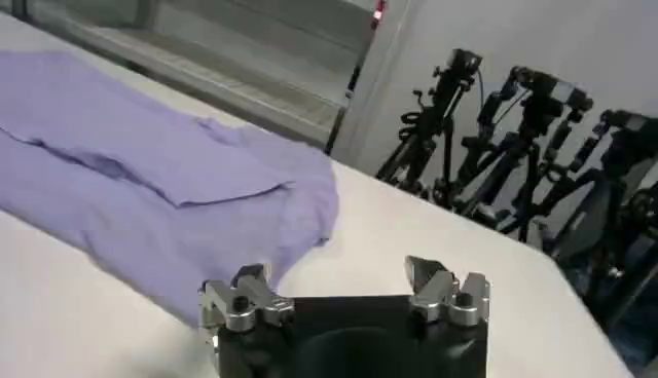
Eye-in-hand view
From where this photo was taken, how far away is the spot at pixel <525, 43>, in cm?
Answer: 126.0 centimeters, roughly.
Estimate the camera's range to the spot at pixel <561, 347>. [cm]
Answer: That's 34.4 centimeters.
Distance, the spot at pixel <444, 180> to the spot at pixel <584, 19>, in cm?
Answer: approx 81.5 centimeters
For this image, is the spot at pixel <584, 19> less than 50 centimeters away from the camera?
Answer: no
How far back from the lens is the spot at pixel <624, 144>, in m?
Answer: I'd say 0.942 meters.
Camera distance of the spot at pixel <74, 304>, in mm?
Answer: The spot at pixel <74, 304> sits about 208 millimeters away.
